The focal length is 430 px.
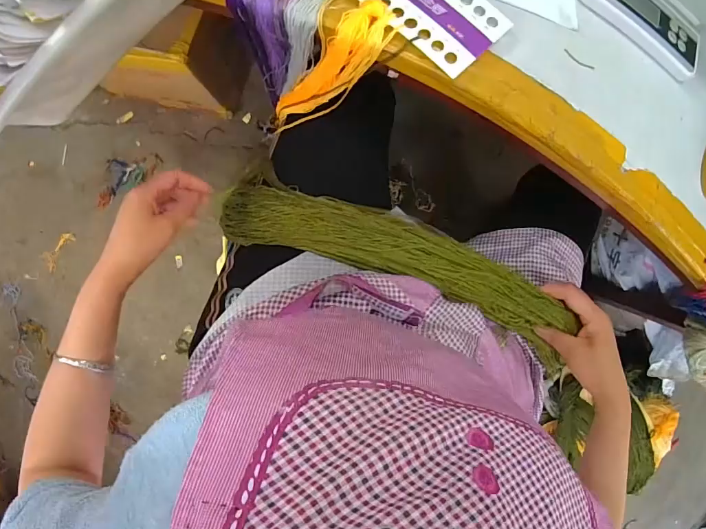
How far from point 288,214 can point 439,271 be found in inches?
6.47

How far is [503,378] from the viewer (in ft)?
1.398

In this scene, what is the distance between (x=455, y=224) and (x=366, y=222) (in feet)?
1.943

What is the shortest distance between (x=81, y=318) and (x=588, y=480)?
537mm

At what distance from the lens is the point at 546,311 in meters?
0.420

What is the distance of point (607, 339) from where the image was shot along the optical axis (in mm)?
383

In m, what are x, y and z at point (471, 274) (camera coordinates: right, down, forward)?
(0.123, 0.008, 0.429)

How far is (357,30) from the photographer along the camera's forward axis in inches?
11.62

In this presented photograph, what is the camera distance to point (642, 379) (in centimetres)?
85.6

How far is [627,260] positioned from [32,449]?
1.016 metres

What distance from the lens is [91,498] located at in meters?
0.186

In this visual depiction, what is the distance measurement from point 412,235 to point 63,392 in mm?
370

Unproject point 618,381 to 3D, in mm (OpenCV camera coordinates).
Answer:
(283, 110, 370)

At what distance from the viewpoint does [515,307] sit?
430 millimetres

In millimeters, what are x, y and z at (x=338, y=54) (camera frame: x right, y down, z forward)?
(-5, -178, 332)

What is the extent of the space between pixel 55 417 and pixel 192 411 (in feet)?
0.660

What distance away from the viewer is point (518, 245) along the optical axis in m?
0.485

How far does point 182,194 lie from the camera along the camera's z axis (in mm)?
430
